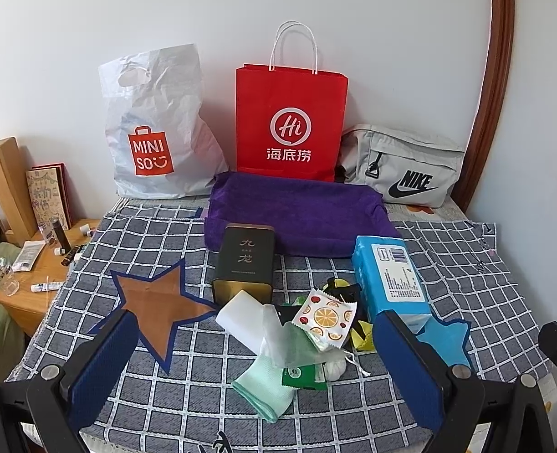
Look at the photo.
Question: Is the distance from the camera to pixel x=292, y=173 greater than the distance to pixel x=98, y=286?
Answer: Yes

Question: Work out whether pixel x=317, y=265 or pixel x=387, y=167 is the more distant one.
Answer: pixel x=387, y=167

Question: Which is closer: pixel x=99, y=325, pixel x=438, y=128?
Answer: pixel x=99, y=325

Question: How far is pixel x=446, y=95 from me, looking through this camera, in millimeters? No need to be exact.
Answer: 634

Question: Tell me the distance between pixel x=292, y=173 and pixel x=98, y=286. Answer in millimeters. No need to be exact.
Answer: 457

Question: What distance separates pixel x=438, y=128 from pixel x=446, y=95, in millimeters? No need to be exact.
Answer: 105

Question: How far is it from pixel x=99, y=325 over to pixel x=317, y=265, in millimeters? No need to be exact.
Answer: 357

